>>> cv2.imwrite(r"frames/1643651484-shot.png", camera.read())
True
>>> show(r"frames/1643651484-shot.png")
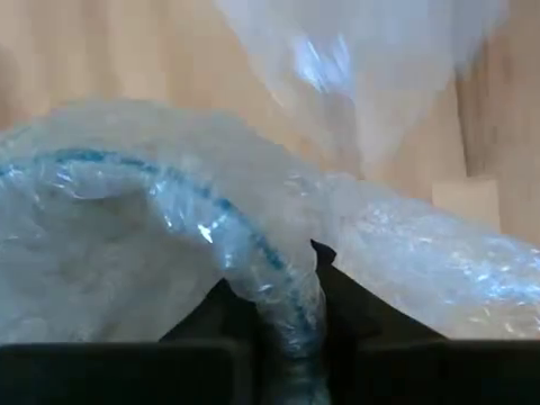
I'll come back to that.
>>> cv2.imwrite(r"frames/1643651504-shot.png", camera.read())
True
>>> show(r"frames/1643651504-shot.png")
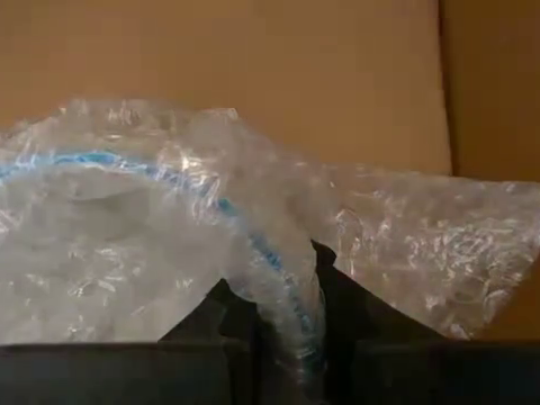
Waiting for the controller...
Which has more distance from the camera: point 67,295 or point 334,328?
point 67,295
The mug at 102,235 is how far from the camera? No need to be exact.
0.09 meters
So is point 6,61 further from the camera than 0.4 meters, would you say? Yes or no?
no
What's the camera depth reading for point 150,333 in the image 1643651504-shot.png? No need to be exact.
0.10 meters
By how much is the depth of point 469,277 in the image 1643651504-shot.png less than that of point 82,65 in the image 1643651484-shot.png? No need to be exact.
0.14 meters
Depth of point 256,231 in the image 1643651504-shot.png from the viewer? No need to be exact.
0.07 meters
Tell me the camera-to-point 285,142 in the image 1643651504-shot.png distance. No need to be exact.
0.20 meters
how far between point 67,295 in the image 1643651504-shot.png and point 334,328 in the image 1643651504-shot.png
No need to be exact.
0.08 meters
